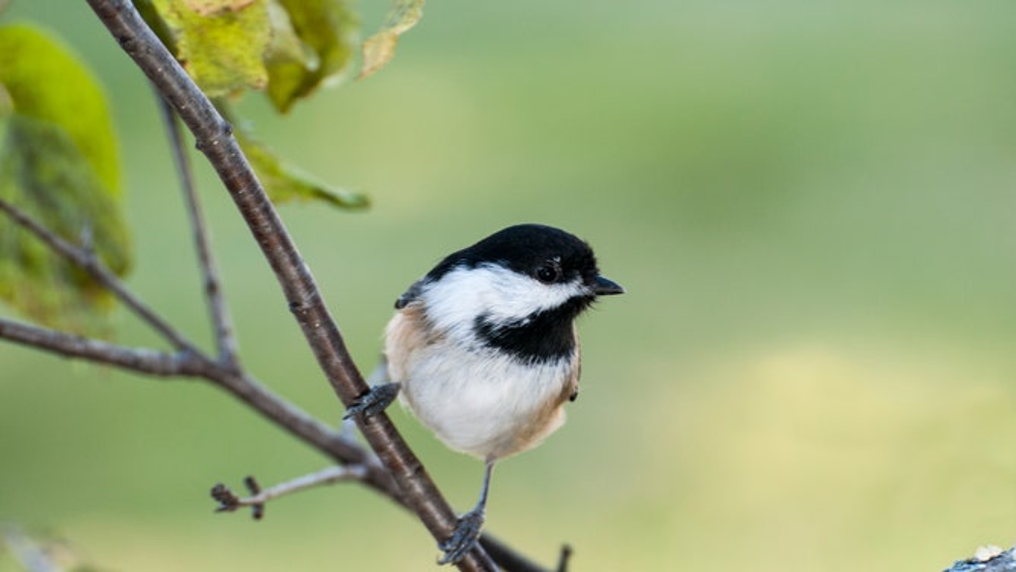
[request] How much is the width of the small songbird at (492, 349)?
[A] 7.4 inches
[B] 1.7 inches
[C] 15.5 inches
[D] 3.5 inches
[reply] B
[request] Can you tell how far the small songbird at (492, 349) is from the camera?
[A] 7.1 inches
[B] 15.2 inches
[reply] B
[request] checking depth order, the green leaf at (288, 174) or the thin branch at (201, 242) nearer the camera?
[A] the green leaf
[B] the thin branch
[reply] A
